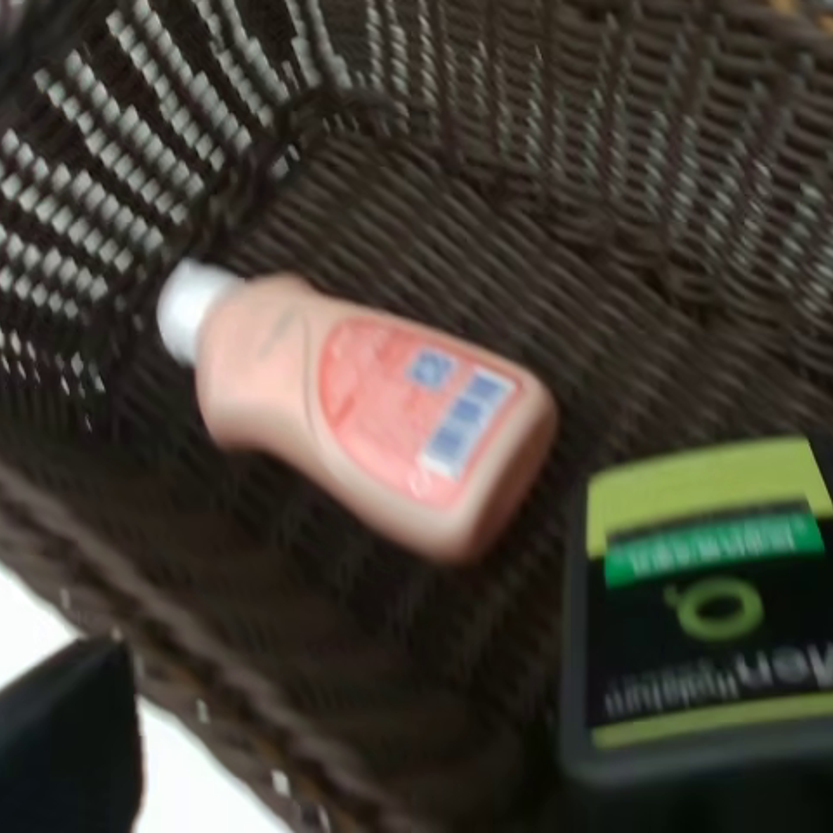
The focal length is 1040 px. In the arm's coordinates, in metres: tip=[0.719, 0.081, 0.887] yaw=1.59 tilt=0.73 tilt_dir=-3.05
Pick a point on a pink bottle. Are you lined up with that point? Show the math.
Pink bottle: pixel (367, 406)
Where the gripper would land if lowered vertically: (572, 725)
Error right in the image ≈ -0.049 m
Error up in the image ≈ 0.077 m
Image right, in the arm's axes = (cos(yaw), sin(yaw)) = (cos(1.59), sin(1.59)) = (-0.019, 1.000)
Image up, in the arm's axes = (-sin(yaw), cos(yaw)) = (-1.000, -0.019)
Move = error right * image right + error up * image up = -0.049 * (-0.019, 1.000) + 0.077 * (-1.000, -0.019) = (-0.076, -0.050) m
Goal = tip + move = (0.719, 0.081) + (-0.076, -0.050) = (0.643, 0.031) m
Distance to move = sqrt((-0.076)^2 + (-0.050)^2) = 0.091 m
Lined up (within 0.02 m)? 0.091 >= 0.02, so no
